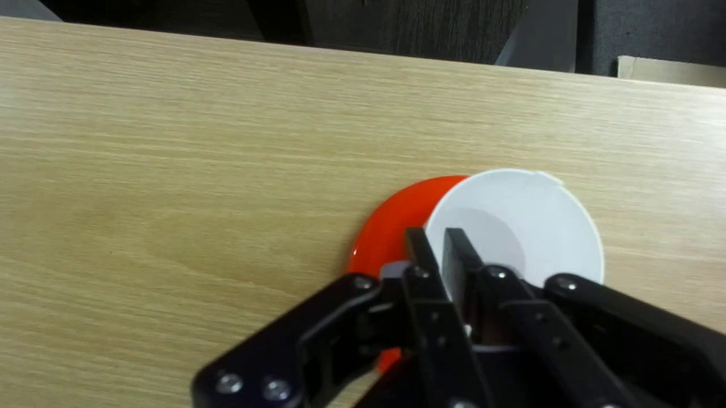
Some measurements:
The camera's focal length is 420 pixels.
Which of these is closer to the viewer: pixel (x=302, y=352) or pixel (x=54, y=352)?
pixel (x=302, y=352)
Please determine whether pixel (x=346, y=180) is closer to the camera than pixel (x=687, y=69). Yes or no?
yes
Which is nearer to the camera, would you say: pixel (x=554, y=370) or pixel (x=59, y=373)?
pixel (x=554, y=370)
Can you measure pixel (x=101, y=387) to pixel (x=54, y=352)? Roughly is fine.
approx. 37 mm
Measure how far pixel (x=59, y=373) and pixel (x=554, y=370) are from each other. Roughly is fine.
approx. 286 mm
